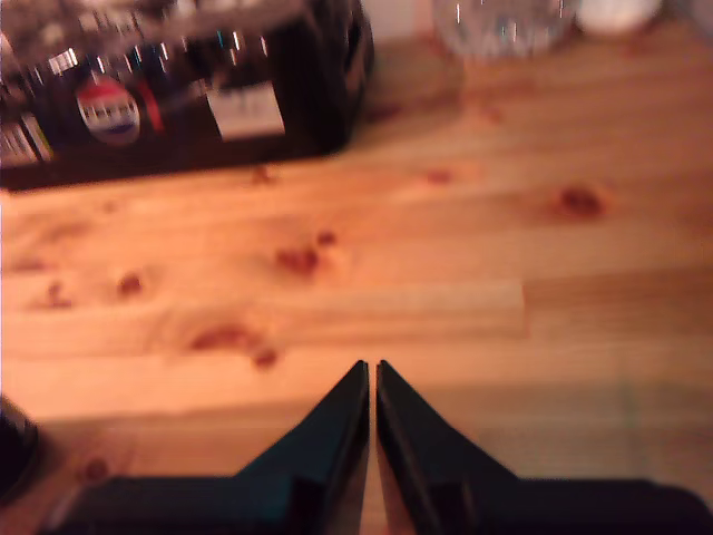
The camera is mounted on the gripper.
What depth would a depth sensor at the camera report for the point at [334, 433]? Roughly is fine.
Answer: The depth is 92 millimetres.
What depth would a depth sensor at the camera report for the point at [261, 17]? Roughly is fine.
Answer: The depth is 411 millimetres.
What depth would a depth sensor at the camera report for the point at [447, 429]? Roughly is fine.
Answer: The depth is 94 millimetres.
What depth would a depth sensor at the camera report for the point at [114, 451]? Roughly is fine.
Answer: The depth is 268 millimetres.
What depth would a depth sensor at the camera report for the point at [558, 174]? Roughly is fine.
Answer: The depth is 366 millimetres.
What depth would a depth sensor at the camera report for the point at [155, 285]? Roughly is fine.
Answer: The depth is 370 millimetres.
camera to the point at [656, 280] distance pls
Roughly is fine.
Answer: The point at [656, 280] sits about 277 millimetres away.
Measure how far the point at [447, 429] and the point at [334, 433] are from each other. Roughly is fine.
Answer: Just about 21 millimetres.
